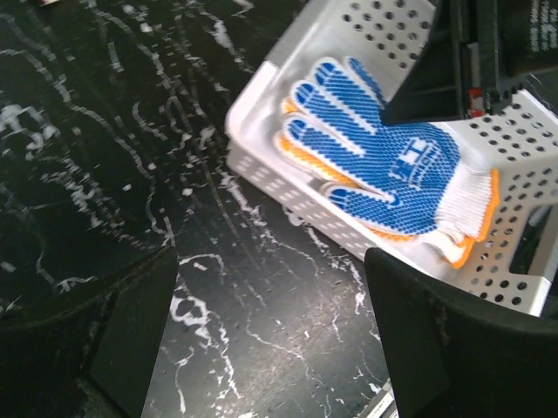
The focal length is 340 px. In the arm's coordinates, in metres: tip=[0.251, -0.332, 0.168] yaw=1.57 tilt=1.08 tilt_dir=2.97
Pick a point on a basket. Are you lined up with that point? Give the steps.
Basket: at (384, 34)
Where the gripper would land if lowered vertically: (216, 264)
Error right in the picture ~ 0.147 m
Error up in the picture ~ 0.223 m
Picture right, in the arm's axes = (cos(yaw), sin(yaw)) = (cos(1.57), sin(1.57)) = (0.001, 1.000)
Picture up, in the arm's axes = (-sin(yaw), cos(yaw)) = (-1.000, 0.001)
Move = error right * picture right + error up * picture up = 0.147 * (0.001, 1.000) + 0.223 * (-1.000, 0.001) = (-0.223, 0.147) m
New position = tip + move = (0.251, -0.332) + (-0.223, 0.147) = (0.028, -0.185) m
Distance to move = sqrt((-0.223)**2 + 0.147**2) = 0.267 m
Lined up (within 0.02 m)? 0.267 >= 0.02, so no
